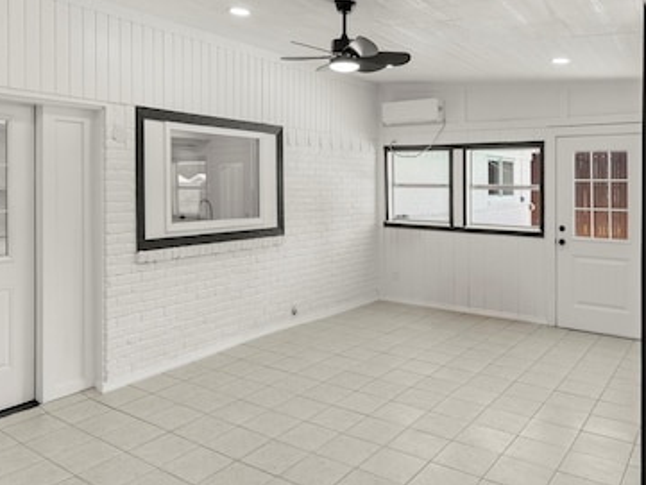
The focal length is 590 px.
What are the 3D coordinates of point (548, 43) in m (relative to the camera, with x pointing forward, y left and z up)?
(4.73, -1.78, 1.57)

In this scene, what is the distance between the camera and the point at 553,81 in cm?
630

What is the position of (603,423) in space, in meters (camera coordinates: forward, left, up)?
(3.76, -1.81, -1.17)

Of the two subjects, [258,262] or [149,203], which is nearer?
[149,203]

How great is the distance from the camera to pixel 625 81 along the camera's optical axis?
6.00 meters

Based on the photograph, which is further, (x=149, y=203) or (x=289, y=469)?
(x=149, y=203)

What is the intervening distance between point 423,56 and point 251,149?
5.96ft

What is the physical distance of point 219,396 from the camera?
4.22 meters

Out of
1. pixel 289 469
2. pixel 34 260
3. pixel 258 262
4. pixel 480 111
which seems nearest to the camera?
pixel 289 469

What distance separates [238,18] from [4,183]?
207 centimetres

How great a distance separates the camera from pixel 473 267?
23.2 ft

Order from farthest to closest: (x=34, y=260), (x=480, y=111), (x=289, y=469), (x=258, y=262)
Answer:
(x=480, y=111), (x=258, y=262), (x=34, y=260), (x=289, y=469)

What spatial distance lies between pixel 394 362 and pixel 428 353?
0.45 meters

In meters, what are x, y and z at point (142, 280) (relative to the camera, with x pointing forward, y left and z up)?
(4.59, 1.43, -0.30)

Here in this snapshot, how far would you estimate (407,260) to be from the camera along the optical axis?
7556mm

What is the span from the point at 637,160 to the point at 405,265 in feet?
9.45

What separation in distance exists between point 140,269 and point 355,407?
1.98 m

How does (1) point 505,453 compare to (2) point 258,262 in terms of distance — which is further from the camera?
(2) point 258,262

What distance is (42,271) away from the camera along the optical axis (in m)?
4.04

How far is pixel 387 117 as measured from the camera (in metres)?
7.40

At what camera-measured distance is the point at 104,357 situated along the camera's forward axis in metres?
4.32

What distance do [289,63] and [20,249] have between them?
10.5 feet

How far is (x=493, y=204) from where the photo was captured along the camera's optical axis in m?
7.08
